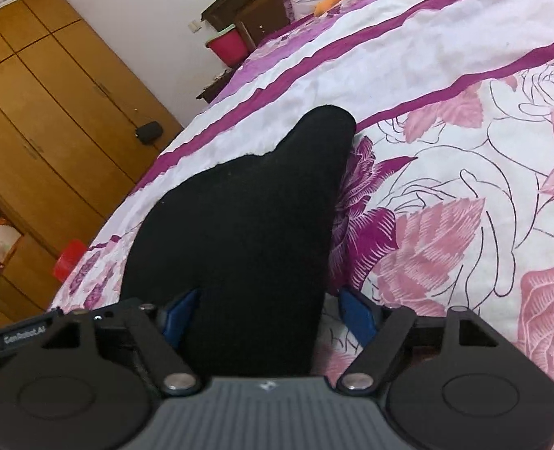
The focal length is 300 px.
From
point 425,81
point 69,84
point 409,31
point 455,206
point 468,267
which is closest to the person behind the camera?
point 468,267

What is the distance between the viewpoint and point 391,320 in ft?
0.270

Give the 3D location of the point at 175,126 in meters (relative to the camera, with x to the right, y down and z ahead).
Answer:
(-0.926, -0.903, 2.566)

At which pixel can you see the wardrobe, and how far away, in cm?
(20, 133), 141.6 cm

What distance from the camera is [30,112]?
1487mm

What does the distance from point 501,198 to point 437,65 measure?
15.8cm

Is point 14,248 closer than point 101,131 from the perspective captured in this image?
Yes

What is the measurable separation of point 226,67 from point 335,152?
2290mm

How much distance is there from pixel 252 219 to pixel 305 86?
27.9cm

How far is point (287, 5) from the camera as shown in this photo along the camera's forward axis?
4.940ft

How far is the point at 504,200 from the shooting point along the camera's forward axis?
10.6cm

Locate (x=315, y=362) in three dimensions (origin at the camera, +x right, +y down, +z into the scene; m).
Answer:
(0.016, 0.057, 0.117)

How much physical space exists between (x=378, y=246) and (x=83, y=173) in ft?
7.212

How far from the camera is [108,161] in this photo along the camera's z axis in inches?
77.75

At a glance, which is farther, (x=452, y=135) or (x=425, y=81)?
(x=425, y=81)

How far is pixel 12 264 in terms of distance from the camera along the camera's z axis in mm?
1353

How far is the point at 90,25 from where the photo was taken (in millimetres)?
1941

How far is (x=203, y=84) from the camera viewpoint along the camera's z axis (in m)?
2.274
